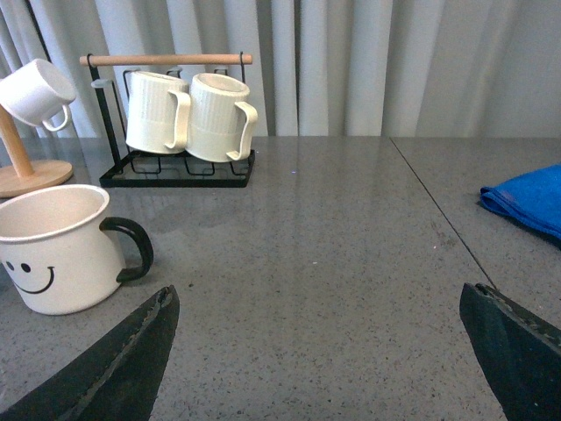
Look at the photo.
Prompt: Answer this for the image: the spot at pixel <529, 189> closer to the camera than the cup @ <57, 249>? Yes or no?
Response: no

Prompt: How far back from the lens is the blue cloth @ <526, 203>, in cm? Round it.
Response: 43 cm

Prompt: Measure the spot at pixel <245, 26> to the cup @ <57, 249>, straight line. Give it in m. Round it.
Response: 0.54 m

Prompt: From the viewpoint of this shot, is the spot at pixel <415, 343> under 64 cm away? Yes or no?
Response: yes

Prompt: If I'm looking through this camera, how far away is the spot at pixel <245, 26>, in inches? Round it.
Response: 25 in

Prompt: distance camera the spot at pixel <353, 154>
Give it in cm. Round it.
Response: 65 cm

